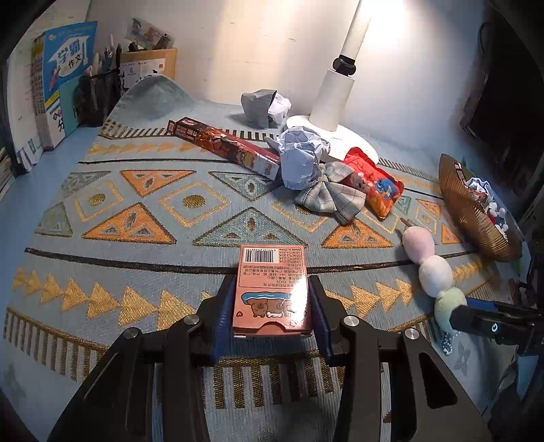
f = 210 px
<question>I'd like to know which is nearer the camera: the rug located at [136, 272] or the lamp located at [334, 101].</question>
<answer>The rug</answer>
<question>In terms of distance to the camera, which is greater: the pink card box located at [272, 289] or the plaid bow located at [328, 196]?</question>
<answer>The plaid bow</answer>
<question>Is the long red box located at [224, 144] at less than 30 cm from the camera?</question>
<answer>Yep</answer>
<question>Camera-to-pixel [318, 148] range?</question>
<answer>~17.2 cm</answer>
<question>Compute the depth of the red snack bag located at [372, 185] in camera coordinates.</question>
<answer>~21.2 cm</answer>
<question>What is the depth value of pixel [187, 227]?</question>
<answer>~15.2 cm</answer>
